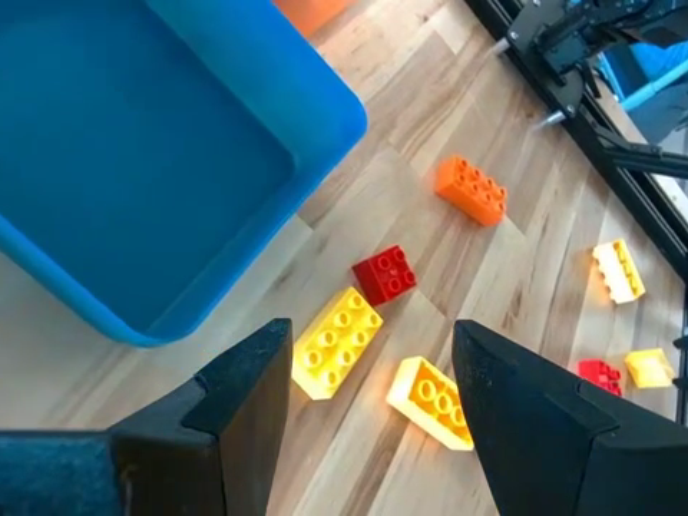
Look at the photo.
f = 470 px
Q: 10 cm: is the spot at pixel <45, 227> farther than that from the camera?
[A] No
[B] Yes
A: B
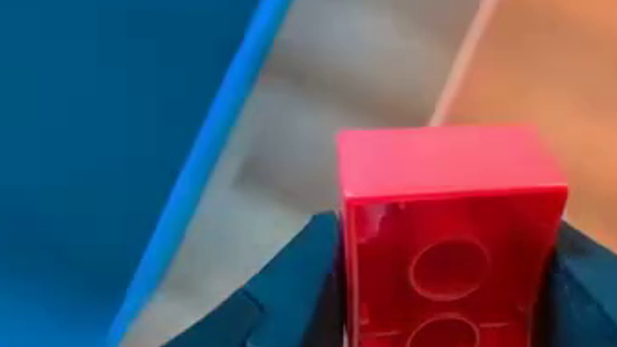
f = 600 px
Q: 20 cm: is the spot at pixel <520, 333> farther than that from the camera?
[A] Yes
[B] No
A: B
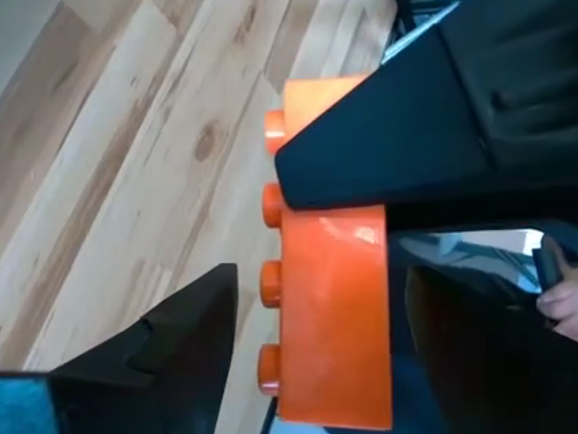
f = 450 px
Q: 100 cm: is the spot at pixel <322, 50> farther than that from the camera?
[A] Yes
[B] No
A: B
